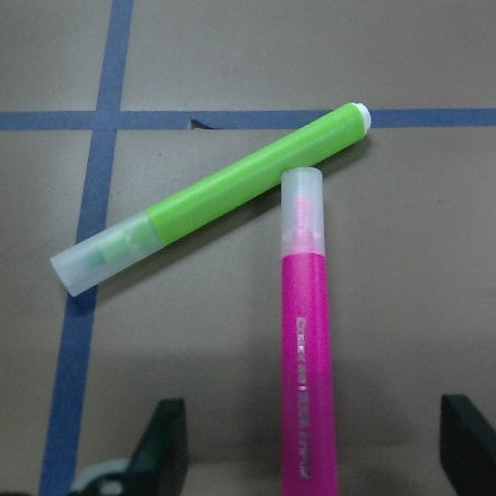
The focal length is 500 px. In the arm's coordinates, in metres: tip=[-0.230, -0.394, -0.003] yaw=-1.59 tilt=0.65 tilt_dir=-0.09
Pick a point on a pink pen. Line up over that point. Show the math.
Pink pen: pixel (308, 441)
Where the gripper would land: (310, 417)
Error right in the picture ≈ -0.002 m
Error up in the picture ≈ -0.009 m
Picture right, in the arm's axes = (cos(yaw), sin(yaw)) = (cos(-1.59), sin(-1.59)) = (-0.019, -1.000)
Picture up, in the arm's axes = (-sin(yaw), cos(yaw)) = (1.000, -0.019)
Move = error right × picture right + error up × picture up = -0.002 × (-0.019, -1.000) + (-0.009) × (1.000, -0.019) = (-0.009, 0.002) m
Target = tip + move = (-0.230, -0.394) + (-0.009, 0.002) = (-0.239, -0.392) m
Length of the move = √((-0.009)² + 0.002²) = 0.009 m
Lined up before the move (within 0.02 m)? 0.009 < 0.02, so yes
